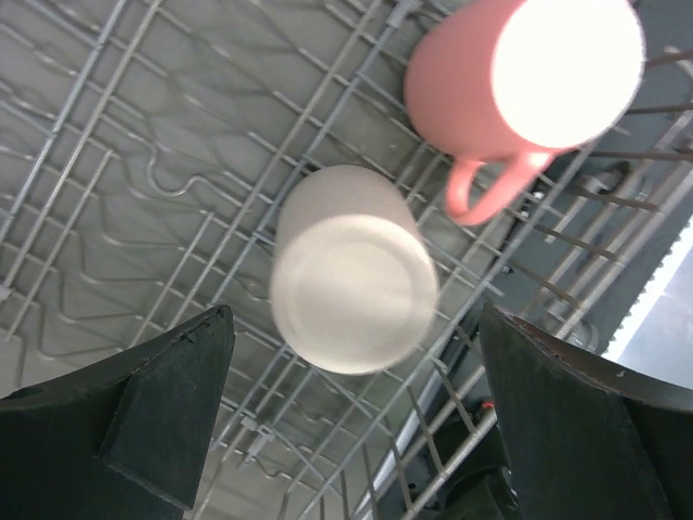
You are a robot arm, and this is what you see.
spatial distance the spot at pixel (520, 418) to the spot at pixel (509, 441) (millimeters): 14
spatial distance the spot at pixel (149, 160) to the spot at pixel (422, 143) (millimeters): 171
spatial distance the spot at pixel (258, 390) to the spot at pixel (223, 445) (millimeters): 55
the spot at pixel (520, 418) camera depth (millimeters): 110
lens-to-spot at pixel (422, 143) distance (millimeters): 268
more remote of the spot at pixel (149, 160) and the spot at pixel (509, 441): spot at pixel (149, 160)
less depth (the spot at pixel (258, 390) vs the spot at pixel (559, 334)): spot at pixel (559, 334)
